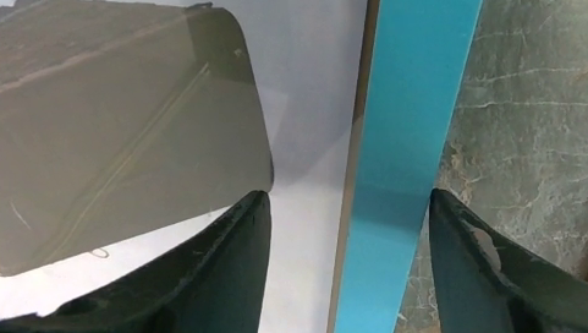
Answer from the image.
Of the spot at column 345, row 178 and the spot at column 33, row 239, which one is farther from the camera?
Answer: The spot at column 33, row 239 is more distant.
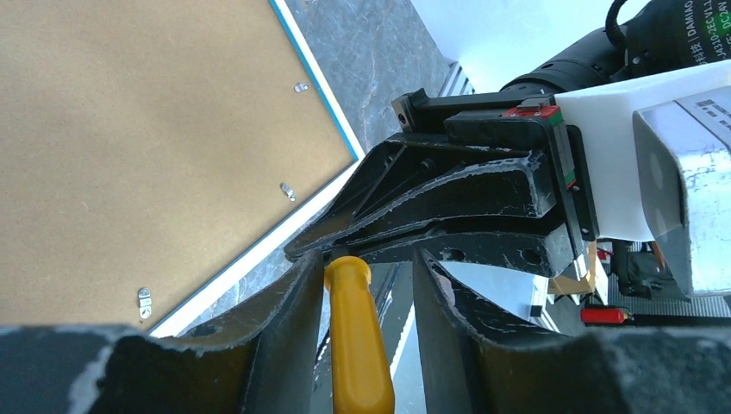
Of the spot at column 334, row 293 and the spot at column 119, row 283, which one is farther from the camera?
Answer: The spot at column 119, row 283 is more distant.
